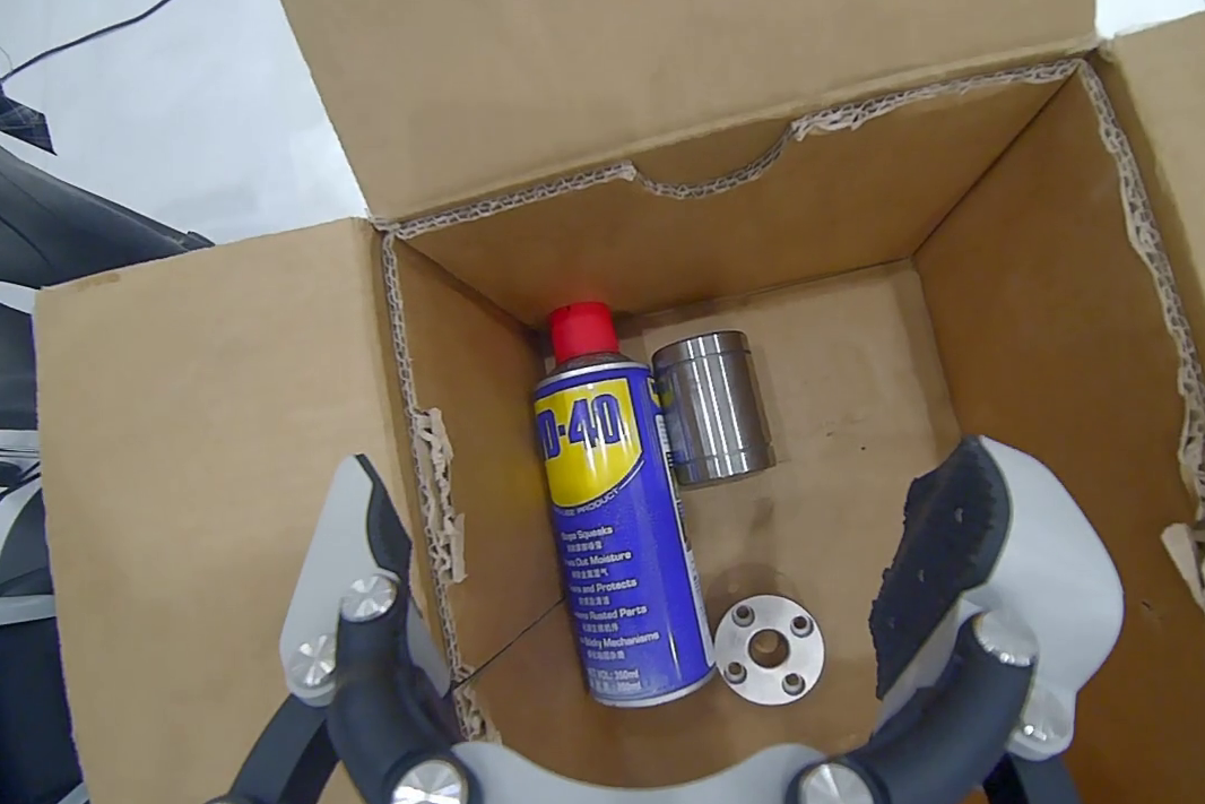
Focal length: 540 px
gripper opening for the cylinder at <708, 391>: 47 mm
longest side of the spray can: 190 mm
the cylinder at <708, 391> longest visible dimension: 70 mm
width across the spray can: 58 mm
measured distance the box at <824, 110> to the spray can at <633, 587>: 198 mm
